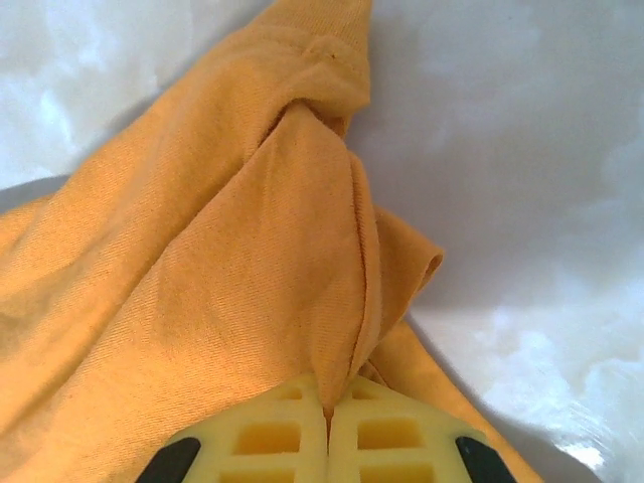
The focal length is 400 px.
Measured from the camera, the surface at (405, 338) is 4.4 inches away.
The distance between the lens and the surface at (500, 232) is 4.1 inches.
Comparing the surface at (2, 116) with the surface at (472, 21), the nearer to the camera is the surface at (472, 21).
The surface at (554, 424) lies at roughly 4.3 inches from the camera.
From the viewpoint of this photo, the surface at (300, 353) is 3.6 inches away.
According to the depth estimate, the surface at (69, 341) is 4.7 inches from the camera.
